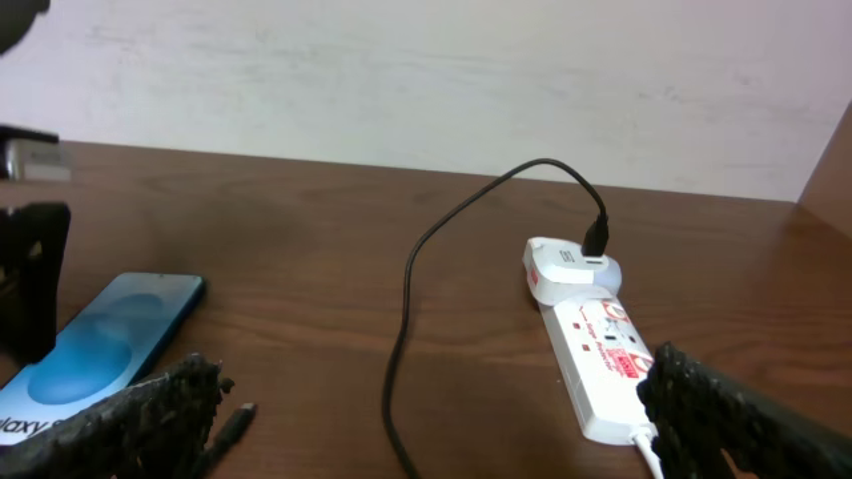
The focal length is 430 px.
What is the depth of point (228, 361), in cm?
29.9
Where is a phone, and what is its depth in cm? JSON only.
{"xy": [113, 338], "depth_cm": 29.6}
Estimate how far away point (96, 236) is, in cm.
41.5
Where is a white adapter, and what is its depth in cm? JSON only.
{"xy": [605, 358], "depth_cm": 29.5}
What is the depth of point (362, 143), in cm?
58.6
